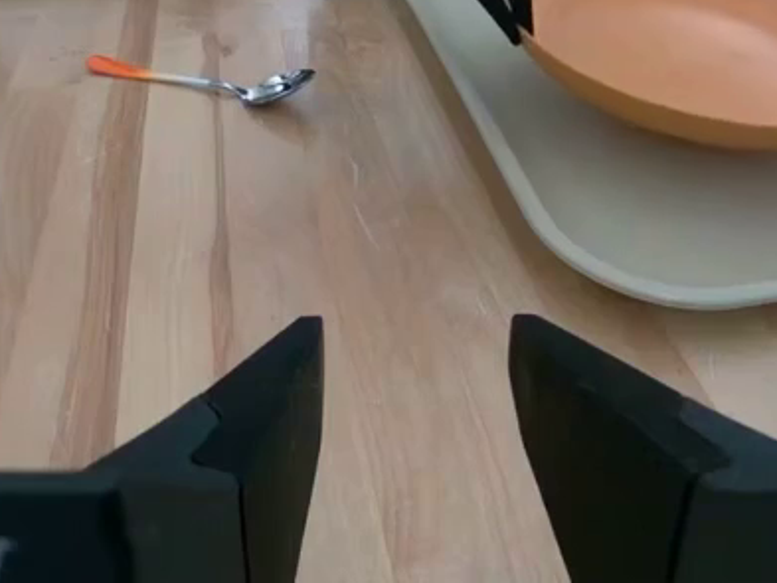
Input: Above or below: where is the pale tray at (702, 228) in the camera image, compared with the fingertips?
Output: In the camera image, the pale tray at (702, 228) is above the fingertips.
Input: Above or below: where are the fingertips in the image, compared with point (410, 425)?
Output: In the image, the fingertips are above point (410, 425).
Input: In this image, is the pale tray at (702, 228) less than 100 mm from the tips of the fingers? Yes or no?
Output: No
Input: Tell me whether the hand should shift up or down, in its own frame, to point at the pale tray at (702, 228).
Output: You'd move down.
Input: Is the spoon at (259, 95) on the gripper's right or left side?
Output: Should be left.
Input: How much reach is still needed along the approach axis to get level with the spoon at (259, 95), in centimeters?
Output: About 29.8 cm.
